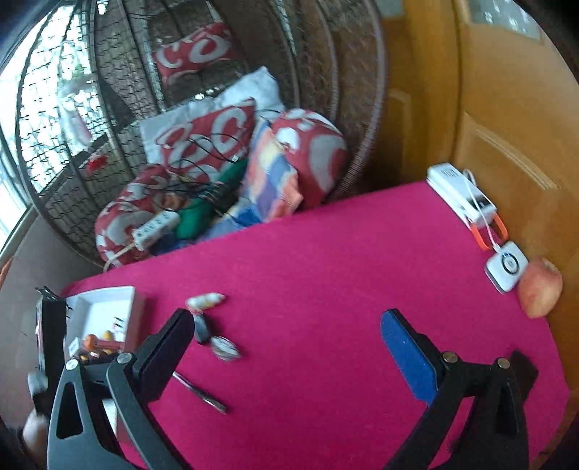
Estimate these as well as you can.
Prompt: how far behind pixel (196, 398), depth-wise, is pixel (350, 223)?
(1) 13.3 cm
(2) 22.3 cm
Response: (1)

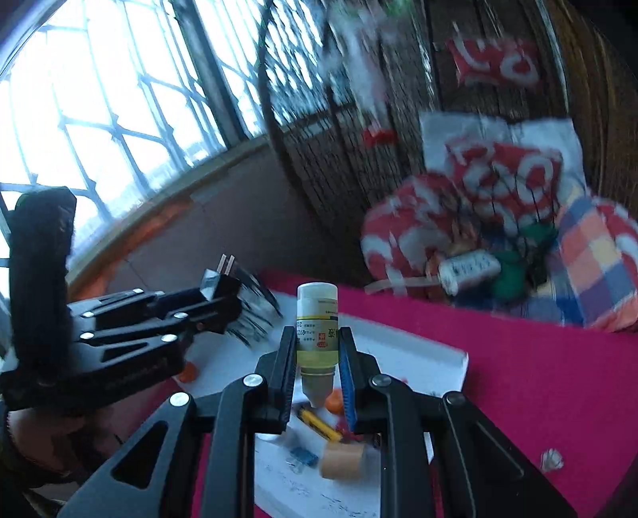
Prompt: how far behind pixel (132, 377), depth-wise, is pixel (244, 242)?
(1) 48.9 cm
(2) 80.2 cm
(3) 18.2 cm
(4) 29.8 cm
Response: (1)

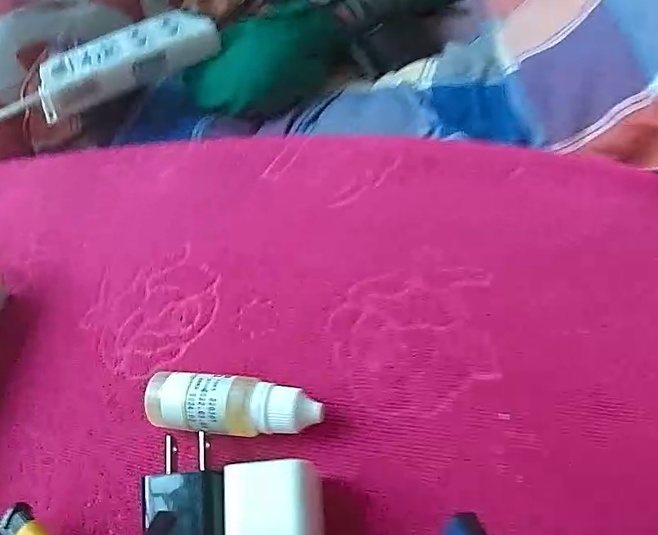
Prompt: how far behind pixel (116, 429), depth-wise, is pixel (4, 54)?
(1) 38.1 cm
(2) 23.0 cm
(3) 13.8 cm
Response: (3)

